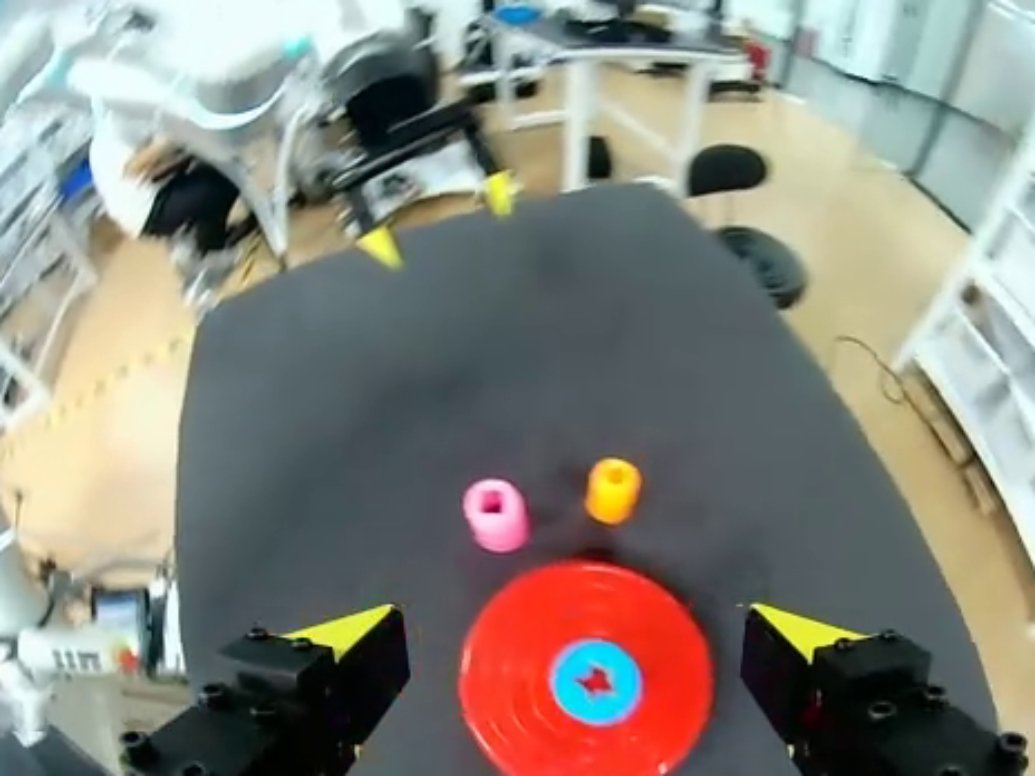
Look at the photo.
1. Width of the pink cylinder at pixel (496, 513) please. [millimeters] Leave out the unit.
39
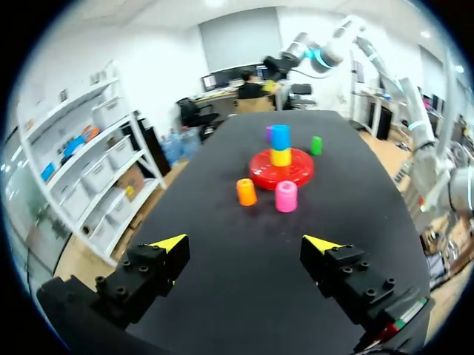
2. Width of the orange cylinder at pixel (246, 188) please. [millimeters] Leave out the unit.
38
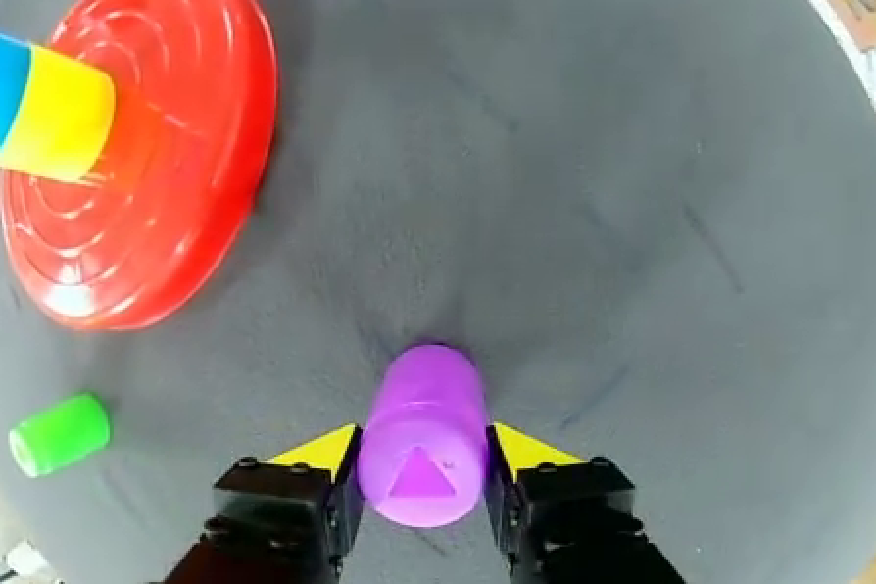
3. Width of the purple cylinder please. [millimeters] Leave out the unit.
30
